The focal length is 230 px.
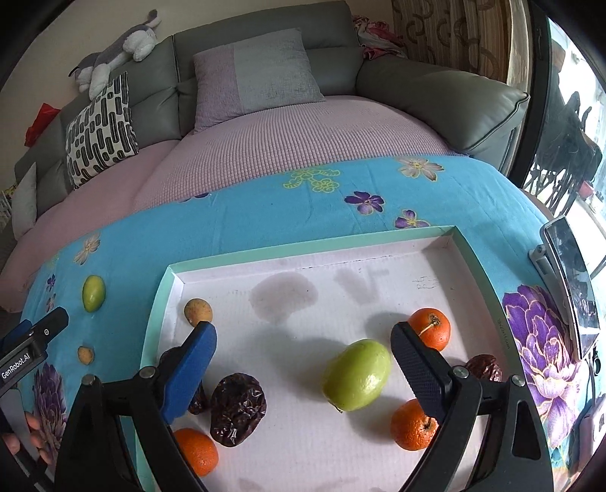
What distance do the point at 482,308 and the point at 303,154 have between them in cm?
34.5

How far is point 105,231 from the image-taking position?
316 millimetres

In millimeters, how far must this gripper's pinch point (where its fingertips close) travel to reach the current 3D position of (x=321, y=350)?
48

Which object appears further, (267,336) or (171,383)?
(267,336)

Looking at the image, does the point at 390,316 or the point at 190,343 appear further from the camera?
the point at 390,316

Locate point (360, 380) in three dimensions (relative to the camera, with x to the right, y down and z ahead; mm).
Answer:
(33, 67, 116)

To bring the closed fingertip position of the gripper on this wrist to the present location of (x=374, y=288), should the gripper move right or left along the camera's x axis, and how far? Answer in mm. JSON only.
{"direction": "right", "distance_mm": 61}

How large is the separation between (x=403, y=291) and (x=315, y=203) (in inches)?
5.80

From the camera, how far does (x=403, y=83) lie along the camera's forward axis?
46.9cm

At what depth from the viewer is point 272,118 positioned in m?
0.496

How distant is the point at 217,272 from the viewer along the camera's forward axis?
210mm

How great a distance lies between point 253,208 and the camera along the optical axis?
0.923 feet

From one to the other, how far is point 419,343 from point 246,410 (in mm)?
106

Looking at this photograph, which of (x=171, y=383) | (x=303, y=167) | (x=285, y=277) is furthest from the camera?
(x=303, y=167)

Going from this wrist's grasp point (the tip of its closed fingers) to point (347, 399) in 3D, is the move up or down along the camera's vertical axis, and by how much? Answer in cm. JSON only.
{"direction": "down", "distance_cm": 4.2}

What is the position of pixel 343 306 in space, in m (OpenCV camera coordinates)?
(0.034, 0.037, 0.184)

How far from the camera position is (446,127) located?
369 millimetres

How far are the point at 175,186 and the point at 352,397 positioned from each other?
43.6 cm

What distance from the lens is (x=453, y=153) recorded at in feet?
1.216

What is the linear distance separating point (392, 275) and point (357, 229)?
67 millimetres

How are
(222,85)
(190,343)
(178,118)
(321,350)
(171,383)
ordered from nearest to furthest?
(171,383) < (190,343) < (321,350) < (222,85) < (178,118)

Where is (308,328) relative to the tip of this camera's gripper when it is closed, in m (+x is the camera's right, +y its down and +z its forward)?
(0.004, 0.017, 0.046)

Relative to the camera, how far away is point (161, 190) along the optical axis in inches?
15.05

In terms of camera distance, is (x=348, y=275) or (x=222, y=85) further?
(x=222, y=85)

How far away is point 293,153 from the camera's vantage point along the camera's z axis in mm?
373

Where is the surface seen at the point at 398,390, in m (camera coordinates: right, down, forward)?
(0.068, 0.092, 0.135)

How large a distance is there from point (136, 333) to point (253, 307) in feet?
0.448
